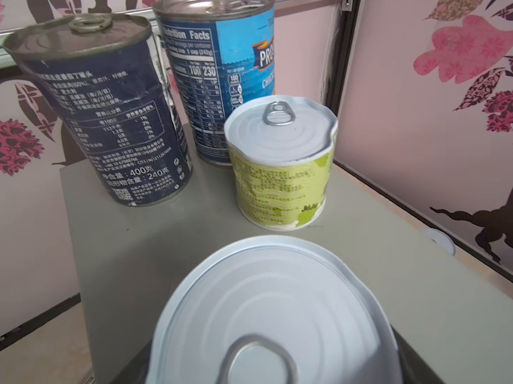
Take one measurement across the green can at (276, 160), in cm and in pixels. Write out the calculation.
Physical span ≈ 9.4 cm
Opposite edges: (268, 228), (284, 95)
Apparent span = √((284 − 268)² + (228 − 95)²) = 134 px
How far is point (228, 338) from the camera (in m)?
0.073
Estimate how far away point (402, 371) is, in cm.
6.8
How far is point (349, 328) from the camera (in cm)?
7.6
